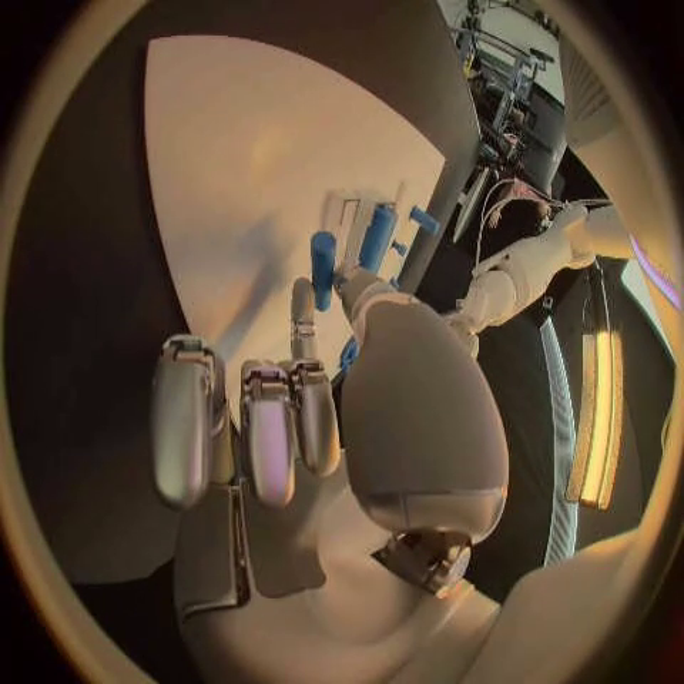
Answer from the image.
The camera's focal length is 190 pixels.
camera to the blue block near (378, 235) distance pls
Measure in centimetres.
About 16.0cm.

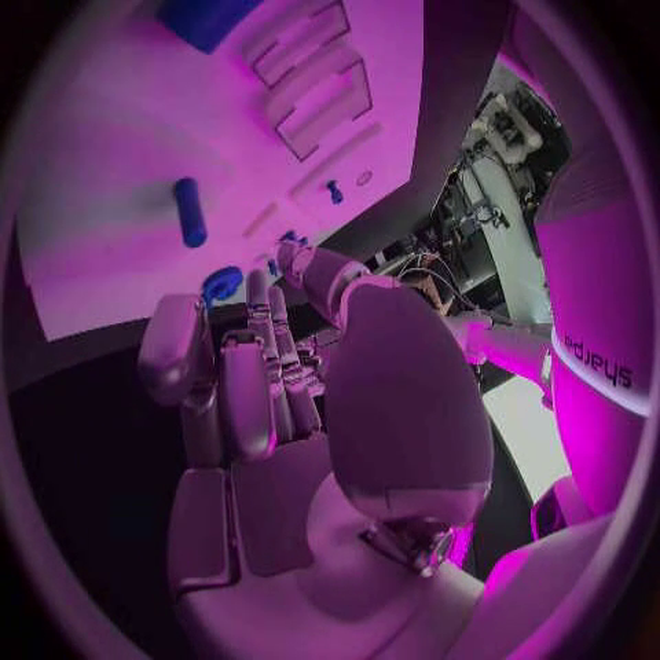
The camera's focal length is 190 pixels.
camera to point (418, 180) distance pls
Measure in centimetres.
About 28.6cm.

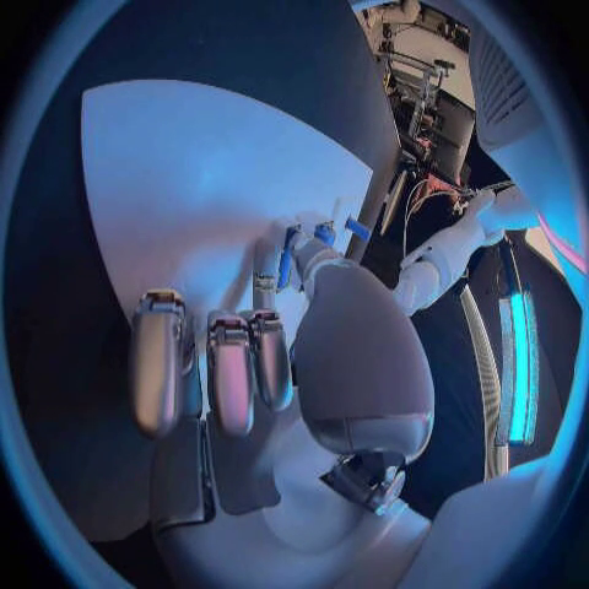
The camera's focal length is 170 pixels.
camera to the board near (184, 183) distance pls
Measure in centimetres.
About 6.2cm.

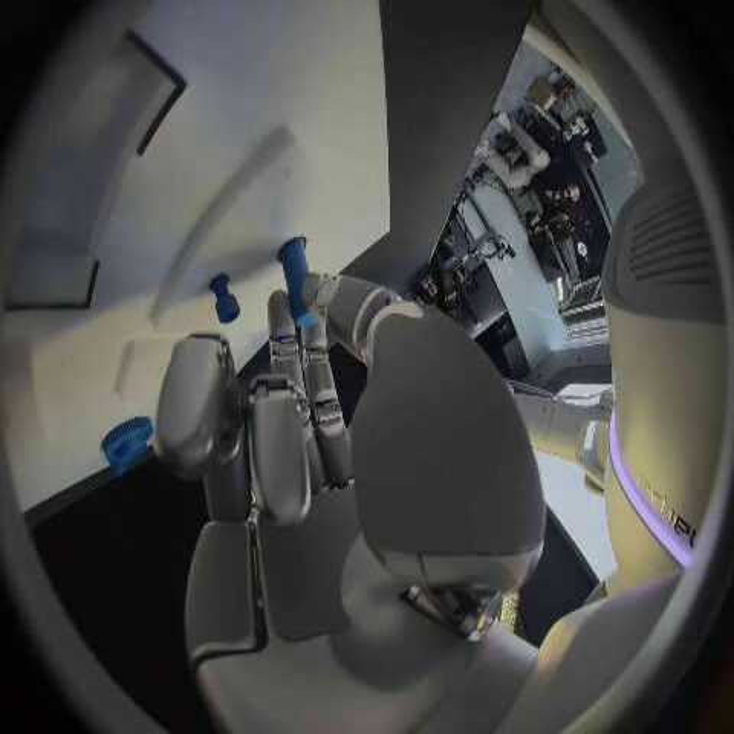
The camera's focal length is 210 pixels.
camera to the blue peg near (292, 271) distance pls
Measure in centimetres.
About 12.2cm.

